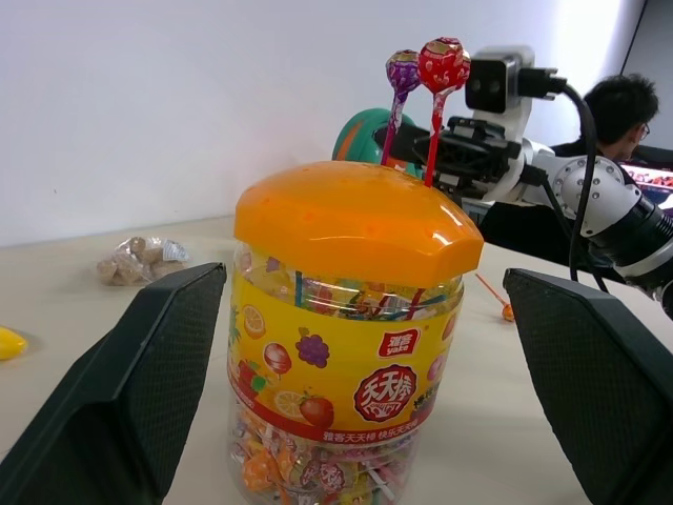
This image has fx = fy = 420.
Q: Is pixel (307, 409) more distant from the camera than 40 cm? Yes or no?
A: No
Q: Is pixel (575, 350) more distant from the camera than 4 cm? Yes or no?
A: Yes
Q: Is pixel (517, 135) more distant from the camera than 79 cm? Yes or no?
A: No
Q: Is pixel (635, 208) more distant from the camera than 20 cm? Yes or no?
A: Yes
